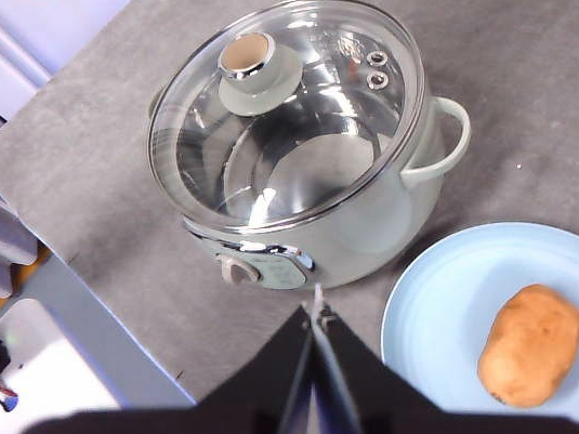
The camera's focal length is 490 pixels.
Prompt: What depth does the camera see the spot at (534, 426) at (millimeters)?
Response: 55 mm

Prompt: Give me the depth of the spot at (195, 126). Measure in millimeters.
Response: 464 mm

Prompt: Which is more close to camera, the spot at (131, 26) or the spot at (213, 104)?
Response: the spot at (213, 104)

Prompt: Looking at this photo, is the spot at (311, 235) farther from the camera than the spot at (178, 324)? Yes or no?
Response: no

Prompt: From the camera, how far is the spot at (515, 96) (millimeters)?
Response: 482 mm

